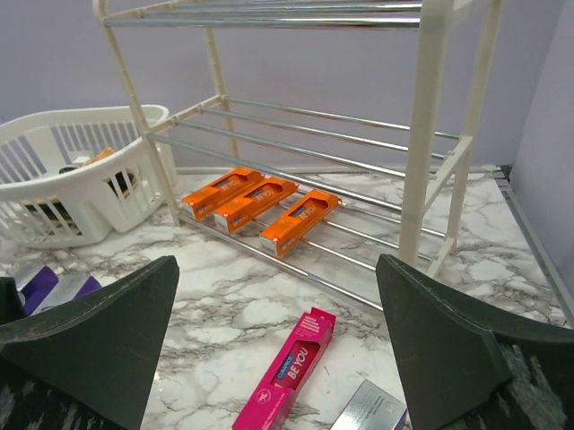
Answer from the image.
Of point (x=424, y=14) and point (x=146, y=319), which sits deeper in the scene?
point (x=424, y=14)
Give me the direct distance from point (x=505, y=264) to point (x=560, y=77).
12.8 inches
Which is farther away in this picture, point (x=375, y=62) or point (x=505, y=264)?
point (x=375, y=62)
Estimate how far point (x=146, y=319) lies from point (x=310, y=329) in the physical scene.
13.1 inches
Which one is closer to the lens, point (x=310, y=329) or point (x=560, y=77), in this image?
point (x=310, y=329)
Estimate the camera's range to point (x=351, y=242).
23.2 inches
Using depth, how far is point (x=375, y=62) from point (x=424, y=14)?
18.2 inches
